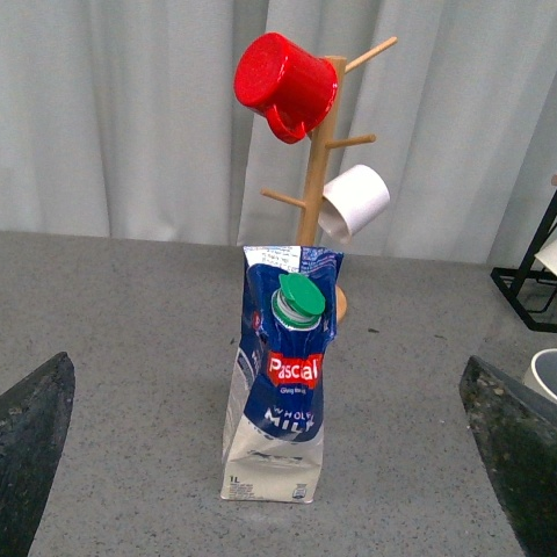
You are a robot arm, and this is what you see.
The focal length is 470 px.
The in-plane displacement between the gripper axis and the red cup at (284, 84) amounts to 4.4 centimeters right and 1.9 centimeters up.
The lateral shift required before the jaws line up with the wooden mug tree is 9.5 centimeters right.
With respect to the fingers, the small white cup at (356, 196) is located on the right.
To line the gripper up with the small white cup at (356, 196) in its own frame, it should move 14.0 centimeters right and 10.3 centimeters down.
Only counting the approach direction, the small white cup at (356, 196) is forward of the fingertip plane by 41.3 centimeters.
